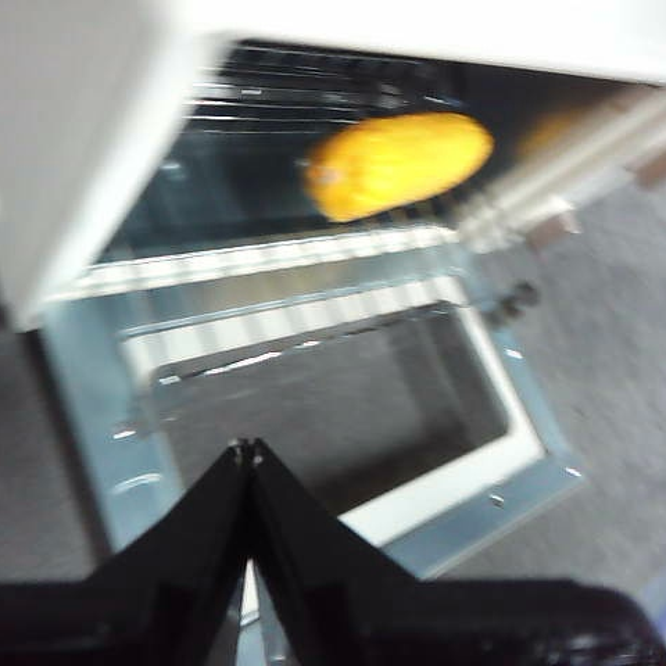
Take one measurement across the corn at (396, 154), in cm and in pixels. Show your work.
Real size ≈ 4.6 cm
Edge pixels: (386, 118), (410, 203)
Apparent size = √((410 - 386)² + (203 - 118)²) = 88 px
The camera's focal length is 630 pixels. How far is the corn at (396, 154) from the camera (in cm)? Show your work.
Depth = focal length · real size / apparent size = 630 · 4.6 / 88 = 32.9 cm
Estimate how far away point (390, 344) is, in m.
0.398
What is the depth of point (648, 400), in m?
0.541
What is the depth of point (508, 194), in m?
0.371
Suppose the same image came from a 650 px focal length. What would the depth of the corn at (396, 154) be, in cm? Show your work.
Depth = focal length · real size / apparent size = 650 · 4.6 / 88 = 34.0 cm
